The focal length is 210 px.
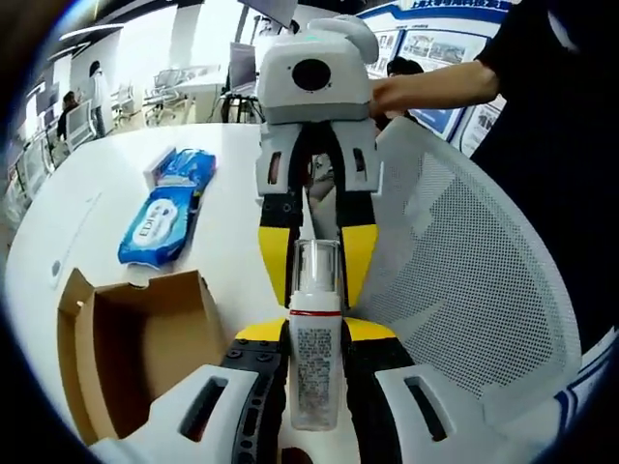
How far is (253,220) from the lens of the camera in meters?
0.37

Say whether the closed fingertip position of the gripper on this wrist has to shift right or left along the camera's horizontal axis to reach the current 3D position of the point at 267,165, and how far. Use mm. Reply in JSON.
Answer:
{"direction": "left", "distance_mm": 31}

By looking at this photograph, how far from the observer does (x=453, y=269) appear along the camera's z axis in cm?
18.8

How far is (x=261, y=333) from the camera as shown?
0.299 feet

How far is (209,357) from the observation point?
19.2 cm

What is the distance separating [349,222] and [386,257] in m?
0.17

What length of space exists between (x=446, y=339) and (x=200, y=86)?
2.43 m

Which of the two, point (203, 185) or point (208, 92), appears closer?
point (203, 185)

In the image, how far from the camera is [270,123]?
13.7 cm

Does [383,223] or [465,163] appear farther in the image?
[383,223]

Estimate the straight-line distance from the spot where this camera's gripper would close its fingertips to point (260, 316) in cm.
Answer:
16.5

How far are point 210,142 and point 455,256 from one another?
678 mm

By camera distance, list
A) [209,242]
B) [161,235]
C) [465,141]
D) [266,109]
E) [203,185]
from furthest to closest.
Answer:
[465,141] → [203,185] → [209,242] → [161,235] → [266,109]

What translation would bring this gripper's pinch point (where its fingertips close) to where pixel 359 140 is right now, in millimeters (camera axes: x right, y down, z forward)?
(32, -113, 7)

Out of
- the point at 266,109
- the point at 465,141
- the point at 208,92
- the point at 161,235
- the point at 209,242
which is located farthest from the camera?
the point at 208,92

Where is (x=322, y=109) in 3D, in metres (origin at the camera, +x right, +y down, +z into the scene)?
(0.004, -0.083, 0.123)

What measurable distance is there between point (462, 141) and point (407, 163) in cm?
153.8

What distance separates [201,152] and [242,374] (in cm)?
47.2

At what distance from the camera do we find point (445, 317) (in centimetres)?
18.0

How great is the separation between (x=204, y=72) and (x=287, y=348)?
15.079 ft

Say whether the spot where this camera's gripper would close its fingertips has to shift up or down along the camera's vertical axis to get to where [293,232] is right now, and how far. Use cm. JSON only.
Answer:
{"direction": "up", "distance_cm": 4.9}

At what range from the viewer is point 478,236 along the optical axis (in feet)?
0.56

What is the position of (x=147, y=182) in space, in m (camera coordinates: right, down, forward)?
(-0.368, -0.104, 0.319)

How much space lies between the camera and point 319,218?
0.41 m

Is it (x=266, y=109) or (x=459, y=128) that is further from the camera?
(x=459, y=128)

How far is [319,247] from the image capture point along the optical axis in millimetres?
112

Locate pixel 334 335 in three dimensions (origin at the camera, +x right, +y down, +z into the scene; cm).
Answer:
(0.9, 5.4, 9.4)
